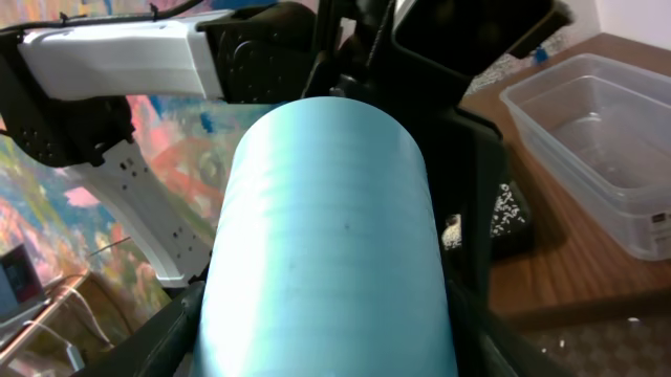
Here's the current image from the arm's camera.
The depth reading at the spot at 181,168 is 107.4cm.
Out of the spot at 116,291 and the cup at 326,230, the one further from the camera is the spot at 116,291.
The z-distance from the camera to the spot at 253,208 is 8.3cm.
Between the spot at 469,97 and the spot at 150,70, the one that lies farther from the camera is the spot at 469,97.
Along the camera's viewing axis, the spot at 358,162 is 8.9cm out.
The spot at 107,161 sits 36.6cm from the camera.
